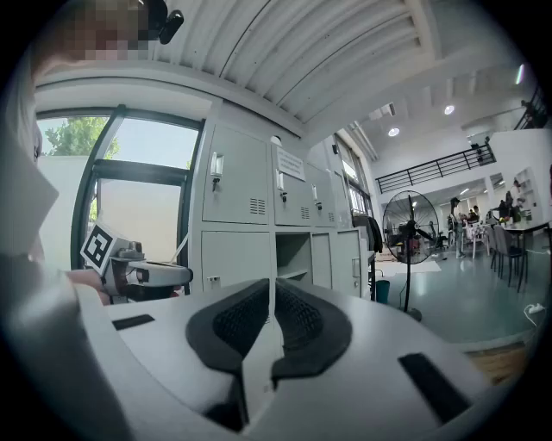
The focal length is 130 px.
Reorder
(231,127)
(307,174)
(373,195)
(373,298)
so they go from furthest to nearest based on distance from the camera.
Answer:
1. (373,195)
2. (373,298)
3. (307,174)
4. (231,127)

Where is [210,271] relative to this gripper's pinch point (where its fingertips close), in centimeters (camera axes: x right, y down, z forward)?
(-19.9, 11.9, 26.1)

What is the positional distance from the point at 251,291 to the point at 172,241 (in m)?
1.10

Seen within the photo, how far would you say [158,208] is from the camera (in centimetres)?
82.0

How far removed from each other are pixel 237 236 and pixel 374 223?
9.213 feet

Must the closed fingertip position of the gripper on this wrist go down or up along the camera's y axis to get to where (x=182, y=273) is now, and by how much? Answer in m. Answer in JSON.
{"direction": "down", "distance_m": 0.036}

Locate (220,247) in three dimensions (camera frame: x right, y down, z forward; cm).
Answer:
(-18.2, 10.0, 40.5)

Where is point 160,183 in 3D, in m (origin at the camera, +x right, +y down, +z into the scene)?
(-0.939, -0.275, 0.846)

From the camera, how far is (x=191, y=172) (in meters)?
1.01

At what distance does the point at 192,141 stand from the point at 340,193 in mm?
1587

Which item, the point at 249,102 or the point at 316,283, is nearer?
the point at 316,283

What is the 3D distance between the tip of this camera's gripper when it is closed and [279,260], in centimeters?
85.4

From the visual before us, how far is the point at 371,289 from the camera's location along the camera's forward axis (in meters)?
1.57

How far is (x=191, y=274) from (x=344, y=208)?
141.1cm

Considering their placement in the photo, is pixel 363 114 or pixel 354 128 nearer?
pixel 363 114

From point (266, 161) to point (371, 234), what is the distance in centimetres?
236.3

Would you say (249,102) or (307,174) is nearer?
(307,174)

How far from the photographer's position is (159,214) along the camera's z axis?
0.82 m

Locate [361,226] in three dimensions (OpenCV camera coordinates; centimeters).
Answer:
(159.6, 17.7, 215.5)

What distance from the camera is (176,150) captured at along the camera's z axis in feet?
3.13

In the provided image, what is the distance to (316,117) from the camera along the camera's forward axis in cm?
144.7

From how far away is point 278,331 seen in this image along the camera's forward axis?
0.46 m

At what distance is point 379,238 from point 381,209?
3554 millimetres

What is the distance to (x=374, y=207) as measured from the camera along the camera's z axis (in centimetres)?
456.2

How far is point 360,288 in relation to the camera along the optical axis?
0.54 metres

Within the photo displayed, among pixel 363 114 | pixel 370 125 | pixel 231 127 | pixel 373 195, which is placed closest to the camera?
pixel 231 127

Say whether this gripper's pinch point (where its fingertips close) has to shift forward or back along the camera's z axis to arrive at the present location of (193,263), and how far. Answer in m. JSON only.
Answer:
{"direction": "forward", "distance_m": 0.236}
